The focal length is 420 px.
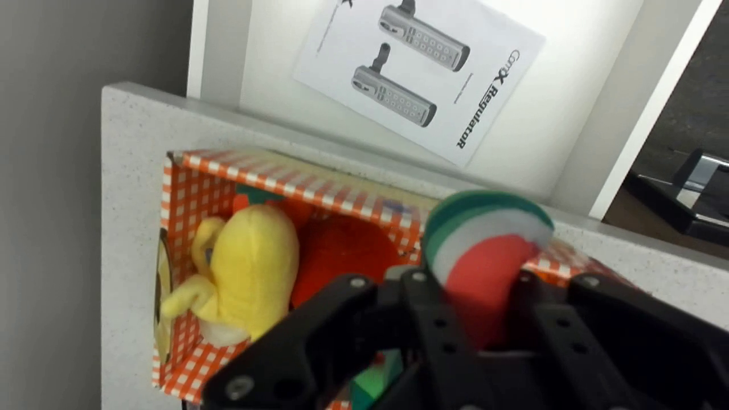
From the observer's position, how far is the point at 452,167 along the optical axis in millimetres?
470

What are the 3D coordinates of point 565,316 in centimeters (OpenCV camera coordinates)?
(4.8, 2.7, 10.0)

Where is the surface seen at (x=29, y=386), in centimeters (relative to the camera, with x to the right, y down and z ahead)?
(-36.6, 19.8, 45.6)

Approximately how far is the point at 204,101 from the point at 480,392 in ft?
1.273

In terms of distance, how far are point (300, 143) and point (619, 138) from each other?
10.89 inches

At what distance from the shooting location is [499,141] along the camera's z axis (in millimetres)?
456

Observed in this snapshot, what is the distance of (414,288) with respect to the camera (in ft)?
0.398

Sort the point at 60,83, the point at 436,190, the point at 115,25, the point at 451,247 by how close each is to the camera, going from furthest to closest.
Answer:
the point at 115,25 → the point at 60,83 → the point at 436,190 → the point at 451,247

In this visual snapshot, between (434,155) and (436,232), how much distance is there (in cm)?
33.4

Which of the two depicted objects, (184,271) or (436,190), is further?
(436,190)

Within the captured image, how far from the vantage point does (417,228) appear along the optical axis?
22.0 cm

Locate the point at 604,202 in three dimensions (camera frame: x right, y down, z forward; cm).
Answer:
(21.2, -0.3, 37.0)

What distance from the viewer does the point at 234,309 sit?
24.6cm

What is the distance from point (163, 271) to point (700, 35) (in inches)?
16.31

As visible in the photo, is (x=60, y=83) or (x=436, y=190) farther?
(x=60, y=83)

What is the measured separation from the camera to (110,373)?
1.445 ft

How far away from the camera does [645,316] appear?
0.107 metres

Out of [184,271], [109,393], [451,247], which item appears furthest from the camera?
[109,393]

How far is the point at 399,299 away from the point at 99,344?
1.927ft

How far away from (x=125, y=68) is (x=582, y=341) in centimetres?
50.5

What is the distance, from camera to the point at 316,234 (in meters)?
0.285

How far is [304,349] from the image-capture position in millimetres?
96

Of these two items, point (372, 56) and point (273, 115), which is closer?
point (372, 56)
